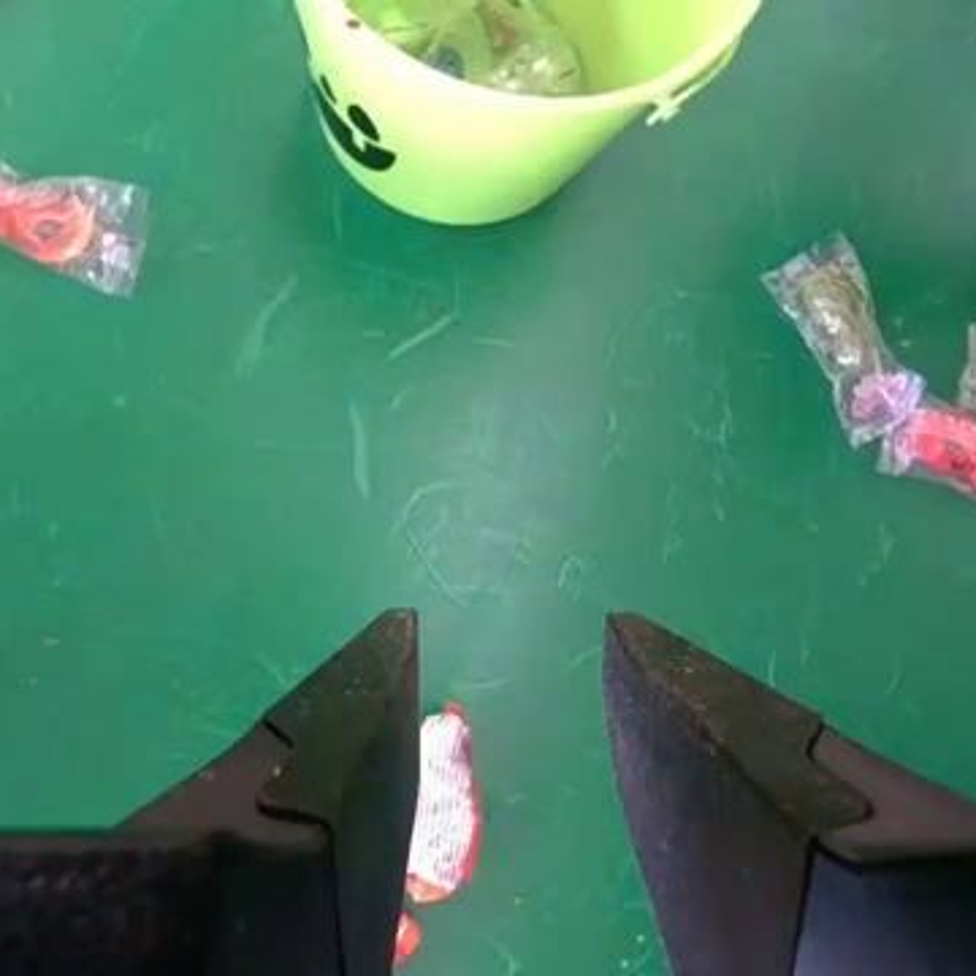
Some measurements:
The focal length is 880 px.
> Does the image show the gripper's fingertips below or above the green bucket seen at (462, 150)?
The gripper's fingertips appear below the green bucket seen at (462, 150) in the image.
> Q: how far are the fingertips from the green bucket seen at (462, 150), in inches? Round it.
The fingertips are 7 in from the green bucket seen at (462, 150).
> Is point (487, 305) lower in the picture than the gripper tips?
No.
